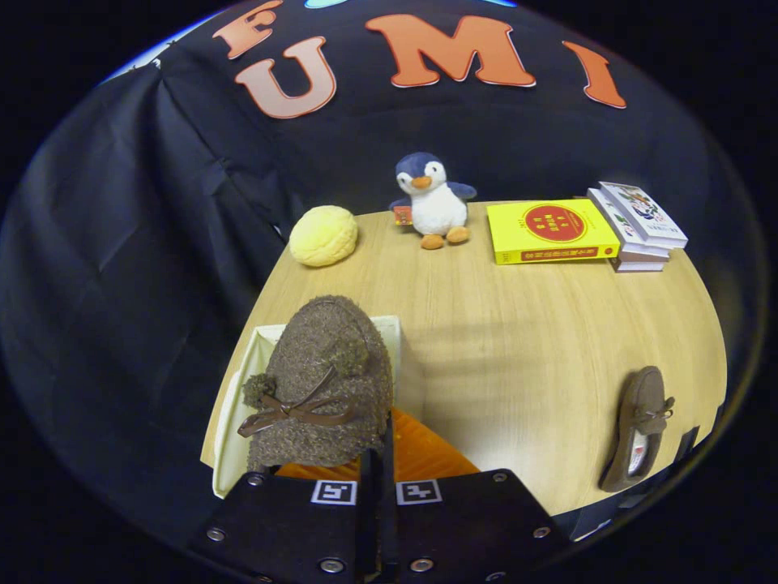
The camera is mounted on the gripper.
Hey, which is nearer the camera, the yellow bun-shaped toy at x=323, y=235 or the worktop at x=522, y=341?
The worktop

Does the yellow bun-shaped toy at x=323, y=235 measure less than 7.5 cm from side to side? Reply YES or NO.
NO

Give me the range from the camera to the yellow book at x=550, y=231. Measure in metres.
0.425 m

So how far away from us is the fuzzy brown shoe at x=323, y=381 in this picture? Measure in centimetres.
12.1 cm

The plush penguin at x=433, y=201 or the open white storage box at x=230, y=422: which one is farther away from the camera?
The plush penguin

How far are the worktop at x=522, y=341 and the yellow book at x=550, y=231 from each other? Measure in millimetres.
260 mm

